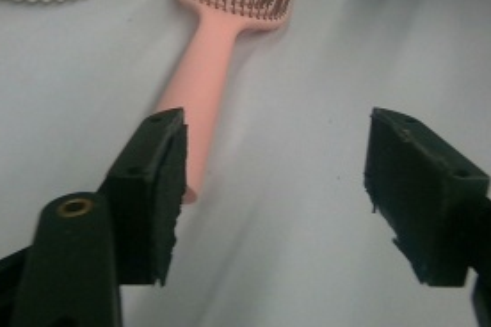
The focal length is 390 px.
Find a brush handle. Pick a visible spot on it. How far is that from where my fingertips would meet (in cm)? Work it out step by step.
Where the fingertips would meet: at (276, 139), depth: about 11.4 cm
Brush handle: at (194, 87), depth: about 17.5 cm
Ahead = object depth - fingertip depth = 17.5 - 11.4 = 6.1 cm
Right of the fingertips: about -3.2 cm
Down from the fingertips: about -1.9 cm
Total distance = sqrt(ahead^2 + right^2 + down^2) = sqrt(6.1^2 + (-3.2)^2 + (-1.9)^2) = 7.1 cm
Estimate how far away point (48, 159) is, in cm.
17.0
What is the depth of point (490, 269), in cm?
6.6
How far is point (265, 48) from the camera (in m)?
0.23
